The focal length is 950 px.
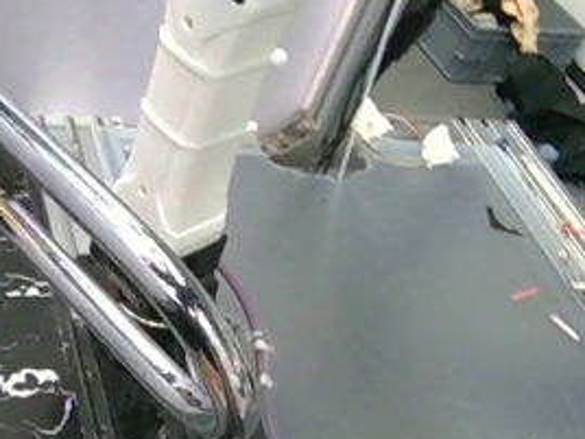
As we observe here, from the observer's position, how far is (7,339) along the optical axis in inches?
27.30

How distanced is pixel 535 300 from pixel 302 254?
9.09 inches

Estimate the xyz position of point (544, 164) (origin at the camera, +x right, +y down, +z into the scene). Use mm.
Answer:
(272, -56, 1150)

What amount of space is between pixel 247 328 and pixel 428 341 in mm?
168

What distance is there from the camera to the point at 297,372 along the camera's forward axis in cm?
77.7

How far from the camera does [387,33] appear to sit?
92.3 cm

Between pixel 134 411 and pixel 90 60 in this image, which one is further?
pixel 90 60

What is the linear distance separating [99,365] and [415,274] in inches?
13.90

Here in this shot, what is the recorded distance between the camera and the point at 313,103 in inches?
38.95

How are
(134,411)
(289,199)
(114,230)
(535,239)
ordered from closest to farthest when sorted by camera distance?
(114,230)
(134,411)
(289,199)
(535,239)

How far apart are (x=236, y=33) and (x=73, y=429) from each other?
1.021 ft

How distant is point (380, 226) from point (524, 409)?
0.23 m

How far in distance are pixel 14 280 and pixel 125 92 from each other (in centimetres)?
25.7

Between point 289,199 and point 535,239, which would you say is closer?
point 289,199

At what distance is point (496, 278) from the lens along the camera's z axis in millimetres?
965

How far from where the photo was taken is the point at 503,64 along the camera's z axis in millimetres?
2855

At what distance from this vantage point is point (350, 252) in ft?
3.01

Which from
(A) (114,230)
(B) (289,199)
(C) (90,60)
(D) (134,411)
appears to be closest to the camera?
(A) (114,230)

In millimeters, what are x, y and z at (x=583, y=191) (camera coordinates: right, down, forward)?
(728, -61, 2665)

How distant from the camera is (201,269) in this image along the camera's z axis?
647 millimetres

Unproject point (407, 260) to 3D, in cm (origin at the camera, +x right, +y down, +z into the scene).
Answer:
(10.4, 4.2, 93.8)

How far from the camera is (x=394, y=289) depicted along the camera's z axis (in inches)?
35.34
